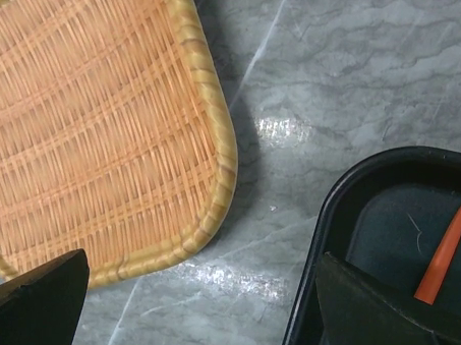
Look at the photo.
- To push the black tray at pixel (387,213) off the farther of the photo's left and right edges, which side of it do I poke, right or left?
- Right
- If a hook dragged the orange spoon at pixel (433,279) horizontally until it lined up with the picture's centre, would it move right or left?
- Left
